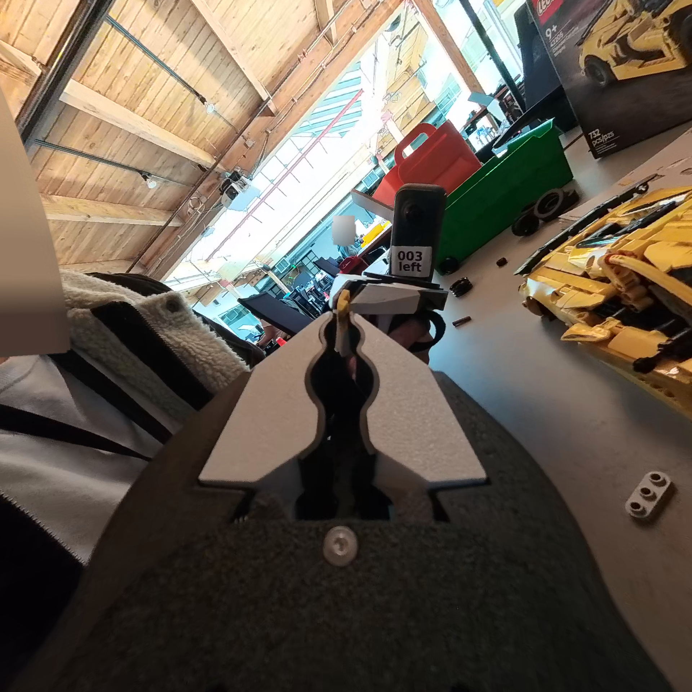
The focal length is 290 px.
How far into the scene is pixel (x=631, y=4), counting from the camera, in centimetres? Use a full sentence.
Looking through the camera, pixel (x=631, y=4) is about 33.9 cm away.
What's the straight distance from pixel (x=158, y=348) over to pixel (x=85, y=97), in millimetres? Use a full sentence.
The estimated distance from pixel (x=85, y=97) to pixel (x=158, y=348) is 3545 mm.
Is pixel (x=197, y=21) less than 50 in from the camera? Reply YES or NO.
NO
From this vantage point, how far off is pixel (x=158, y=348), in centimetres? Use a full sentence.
Pixel (x=158, y=348) lies at roughly 28.3 cm from the camera.
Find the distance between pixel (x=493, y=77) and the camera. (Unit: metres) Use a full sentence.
The distance between the lens and pixel (x=493, y=77) is 4.042 m.
